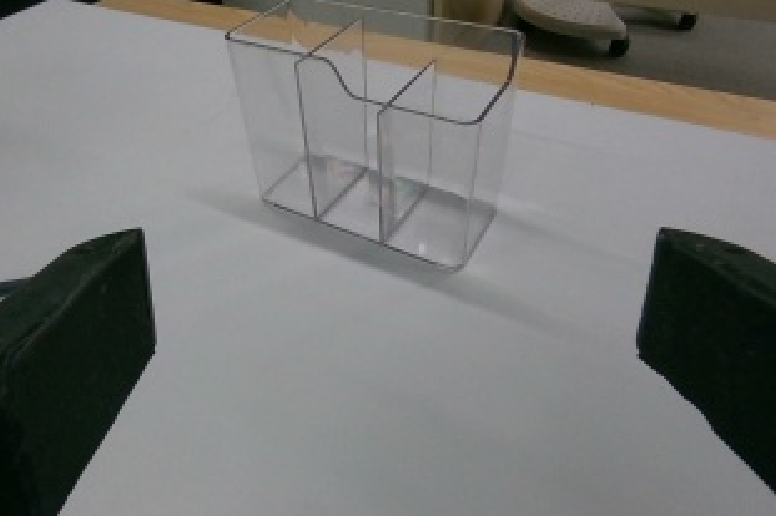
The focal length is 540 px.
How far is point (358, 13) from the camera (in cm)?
27.4
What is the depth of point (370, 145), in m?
0.244
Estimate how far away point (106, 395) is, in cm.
7.8
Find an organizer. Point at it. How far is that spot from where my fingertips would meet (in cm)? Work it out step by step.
Where the fingertips would meet: at (388, 257), depth ≈ 11.2 cm
Organizer: at (425, 88), depth ≈ 26.7 cm
Ahead = object depth − fingertip depth = 26.7 − 11.2 = 15.5 cm
Right of the fingertips ≈ 3.1 cm
Down from the fingertips ≈ -7.2 cm
Total distance = √(ahead² + right² + down²) = √(15.5² + 3.1² + (-7.2)²) = 17.4 cm
